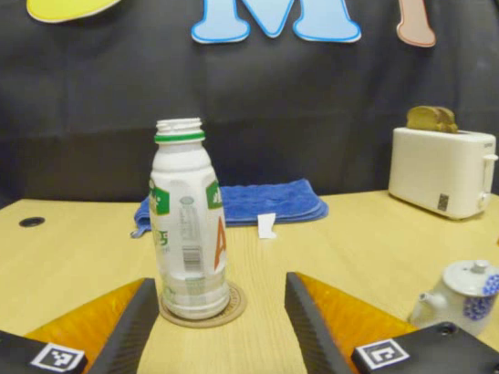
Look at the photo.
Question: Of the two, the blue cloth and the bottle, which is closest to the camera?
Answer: The bottle

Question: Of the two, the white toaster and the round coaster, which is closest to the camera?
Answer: The round coaster

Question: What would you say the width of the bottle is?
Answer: Approximately 57 mm

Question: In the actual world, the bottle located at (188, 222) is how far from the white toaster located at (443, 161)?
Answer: Approximately 484 mm

